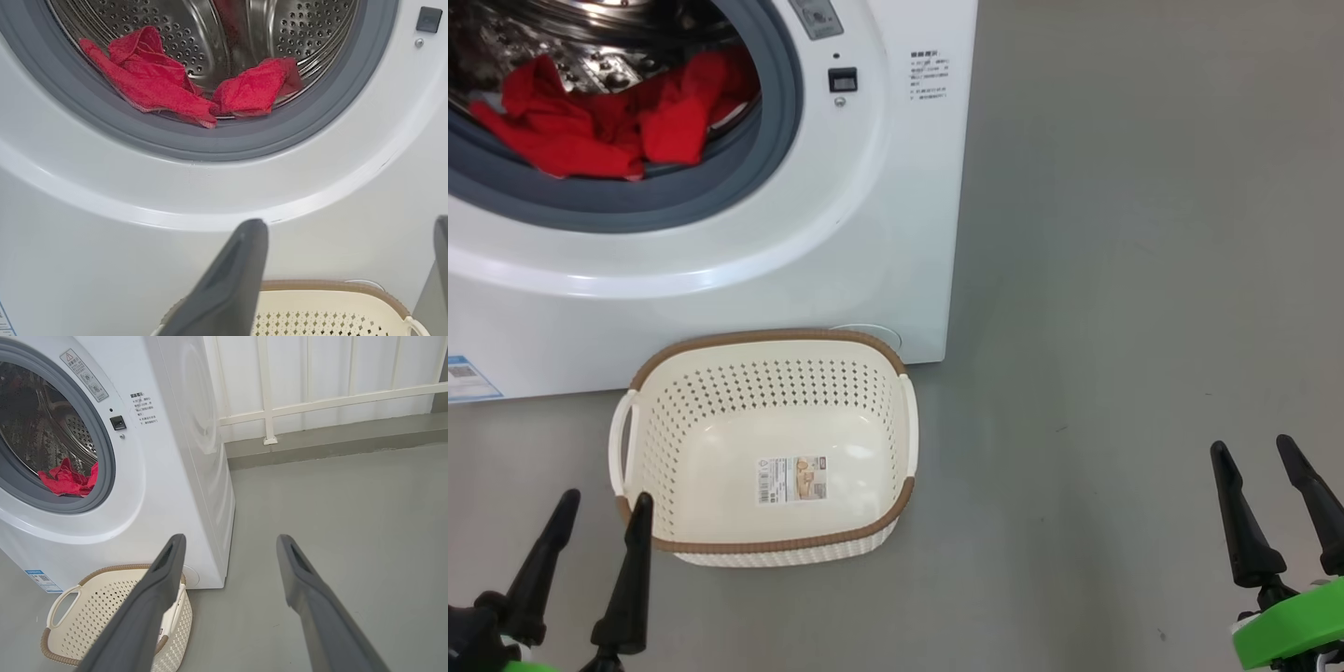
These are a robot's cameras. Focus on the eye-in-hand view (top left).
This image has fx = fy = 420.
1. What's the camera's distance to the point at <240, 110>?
About 44.0 cm
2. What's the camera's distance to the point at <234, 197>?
About 45.2 cm
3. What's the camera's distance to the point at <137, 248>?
About 48.1 cm
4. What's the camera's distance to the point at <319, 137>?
About 41.3 cm
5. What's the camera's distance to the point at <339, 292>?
About 48.1 cm
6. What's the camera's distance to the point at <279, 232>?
About 45.4 cm
